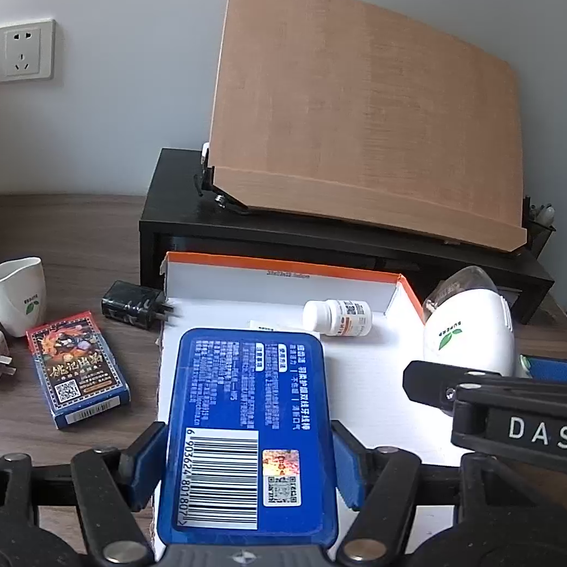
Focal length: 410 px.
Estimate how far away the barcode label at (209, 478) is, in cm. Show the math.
Actual size ≈ 2.4 cm
Edges: (180, 477), (258, 480)
Size in pixels = √((258 - 180)² + (480 - 477)²) = 78 px
Distance = focal length × actual size / size in pixels = 410 × 2.4 / 78 = 12.6 cm
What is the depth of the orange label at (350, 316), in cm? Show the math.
Actual size ≈ 2.9 cm
Edges: (350, 301), (350, 335)
Size in pixels = 335 - 301 = 34 px
Distance = focal length × actual size / size in pixels = 410 × 2.9 / 34 = 35.0 cm
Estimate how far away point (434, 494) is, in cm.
9.0
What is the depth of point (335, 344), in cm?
35.5
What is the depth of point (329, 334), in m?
0.348
